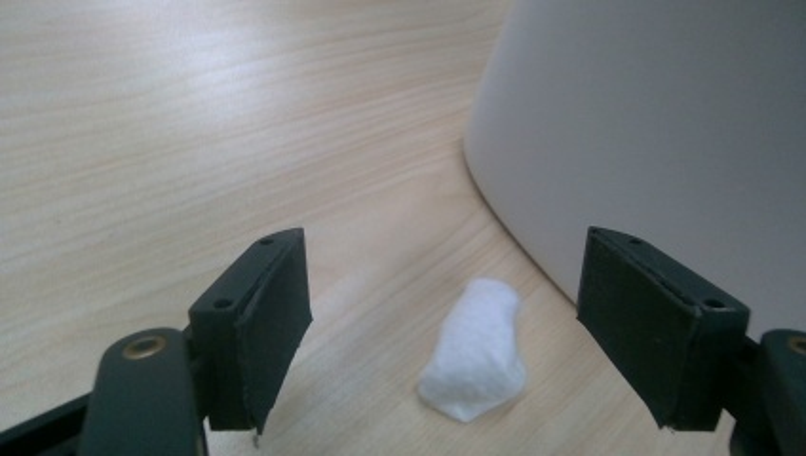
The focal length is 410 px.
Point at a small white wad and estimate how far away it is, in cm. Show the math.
Pixel: (476, 348)
Edge pixels: (455, 418), (512, 289)
Size in pixels = sqrt((512 - 455)^2 + (418 - 289)^2) = 141 px
Actual size ≈ 4.7 cm
Distance from the camera = focal length * actual size / size in pixels = 410 * 4.7 / 141 = 13.7 cm
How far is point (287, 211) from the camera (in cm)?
16.7
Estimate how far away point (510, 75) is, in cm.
16.2
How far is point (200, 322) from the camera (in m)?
0.066
